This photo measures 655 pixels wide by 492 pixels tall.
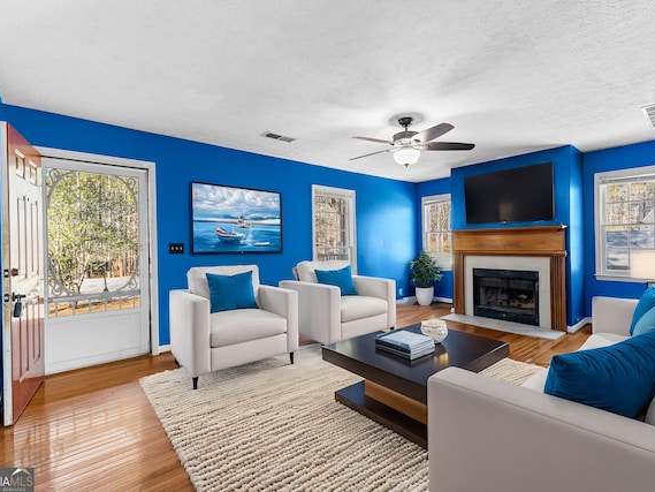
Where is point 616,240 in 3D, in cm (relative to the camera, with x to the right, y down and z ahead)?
(379, -8, 449)

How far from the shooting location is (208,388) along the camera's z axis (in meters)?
2.72

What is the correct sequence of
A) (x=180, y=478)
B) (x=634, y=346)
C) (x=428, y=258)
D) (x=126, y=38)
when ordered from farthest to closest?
(x=428, y=258)
(x=126, y=38)
(x=180, y=478)
(x=634, y=346)

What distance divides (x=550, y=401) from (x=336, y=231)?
463 centimetres

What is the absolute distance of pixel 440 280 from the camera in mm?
6446

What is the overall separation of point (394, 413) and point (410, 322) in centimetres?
290

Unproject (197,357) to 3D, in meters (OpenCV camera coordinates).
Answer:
(-1.01, 0.87, 2.68)

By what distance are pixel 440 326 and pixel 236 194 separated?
2938 millimetres

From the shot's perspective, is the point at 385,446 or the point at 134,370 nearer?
the point at 385,446

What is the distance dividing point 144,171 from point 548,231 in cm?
489

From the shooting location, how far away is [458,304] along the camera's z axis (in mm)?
5419

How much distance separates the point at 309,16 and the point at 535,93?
2071 millimetres

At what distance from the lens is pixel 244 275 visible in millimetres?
3448

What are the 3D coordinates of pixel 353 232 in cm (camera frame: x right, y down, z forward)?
(44, -23, 565)

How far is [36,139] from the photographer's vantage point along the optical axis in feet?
10.0

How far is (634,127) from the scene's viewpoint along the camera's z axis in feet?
12.0

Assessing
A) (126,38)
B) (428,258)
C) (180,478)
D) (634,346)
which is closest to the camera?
(634,346)

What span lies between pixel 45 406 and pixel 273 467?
191 centimetres

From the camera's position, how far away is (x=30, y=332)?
2.62 meters

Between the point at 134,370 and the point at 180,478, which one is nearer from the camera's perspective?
the point at 180,478

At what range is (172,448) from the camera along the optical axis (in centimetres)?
196

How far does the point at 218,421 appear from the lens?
7.30 ft

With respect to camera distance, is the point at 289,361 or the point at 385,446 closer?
the point at 385,446
